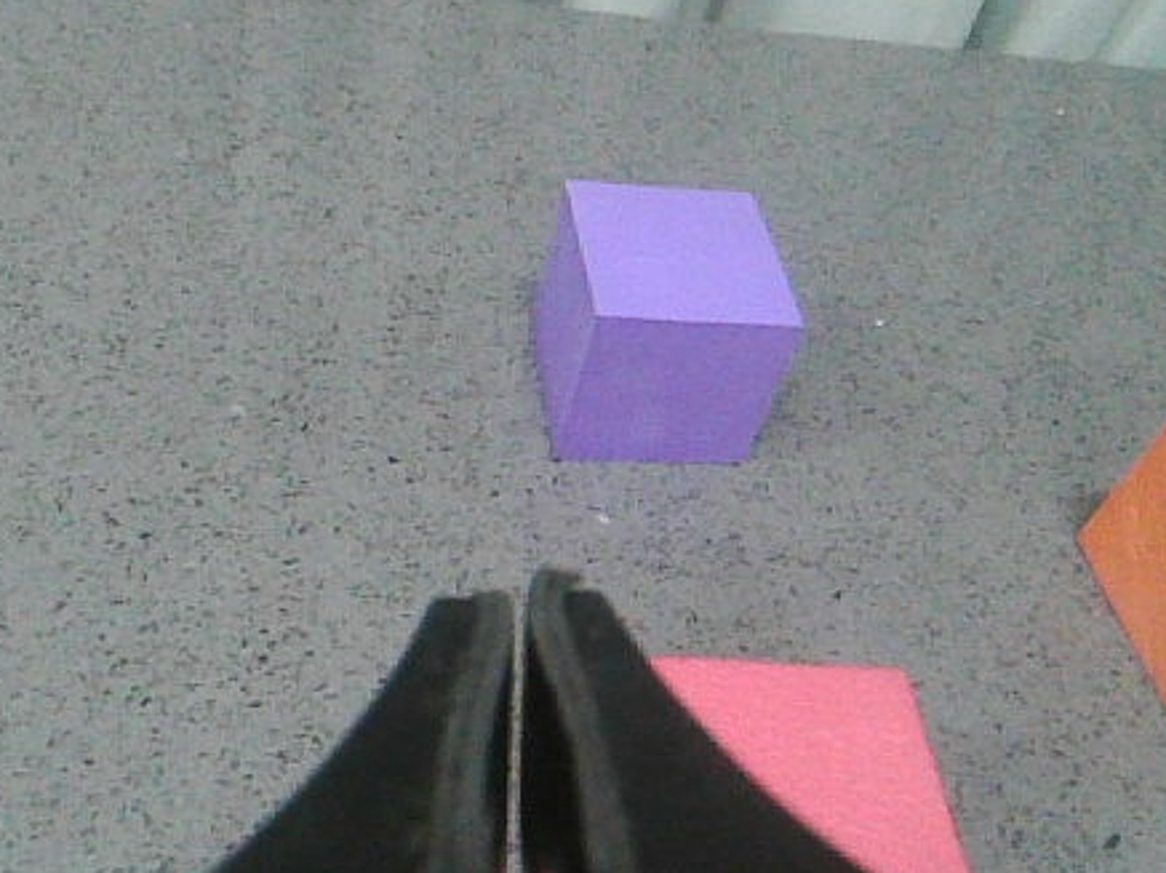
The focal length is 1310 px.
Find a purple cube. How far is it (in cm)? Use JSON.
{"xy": [665, 313], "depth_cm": 35.8}
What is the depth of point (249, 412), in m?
0.386
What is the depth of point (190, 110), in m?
0.485
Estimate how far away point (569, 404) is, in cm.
37.8
